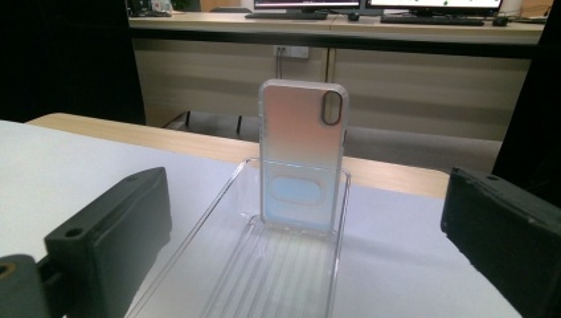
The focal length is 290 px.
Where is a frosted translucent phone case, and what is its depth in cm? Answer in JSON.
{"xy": [302, 106], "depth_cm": 23.8}
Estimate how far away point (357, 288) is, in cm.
23.9
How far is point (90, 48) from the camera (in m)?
1.204
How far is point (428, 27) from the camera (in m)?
1.177
